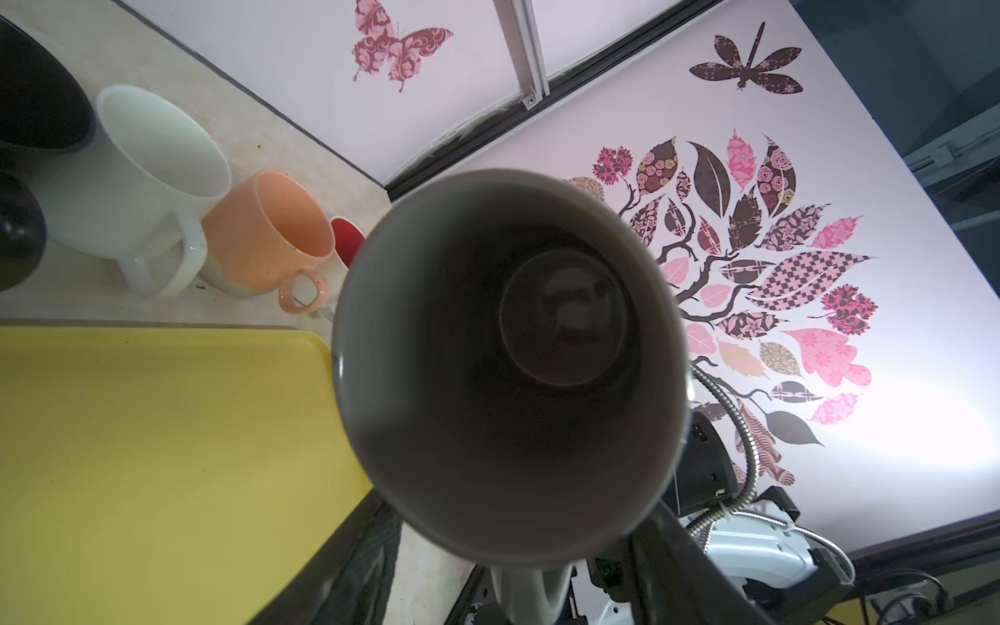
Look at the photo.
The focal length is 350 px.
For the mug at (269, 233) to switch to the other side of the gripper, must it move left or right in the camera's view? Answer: Right.
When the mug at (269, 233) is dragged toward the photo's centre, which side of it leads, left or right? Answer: Right.
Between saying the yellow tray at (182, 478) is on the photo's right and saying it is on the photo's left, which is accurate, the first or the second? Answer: The second.
